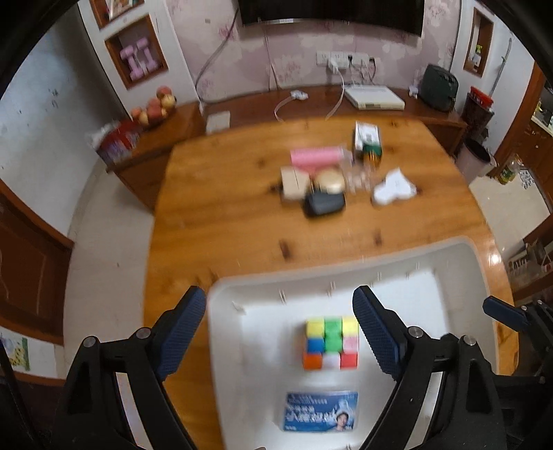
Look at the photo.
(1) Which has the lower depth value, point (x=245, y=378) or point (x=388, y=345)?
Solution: Point (x=388, y=345)
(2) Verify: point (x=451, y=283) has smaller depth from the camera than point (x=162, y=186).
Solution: Yep
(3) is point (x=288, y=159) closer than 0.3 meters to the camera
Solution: Nope
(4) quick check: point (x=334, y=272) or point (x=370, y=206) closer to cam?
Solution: Point (x=334, y=272)
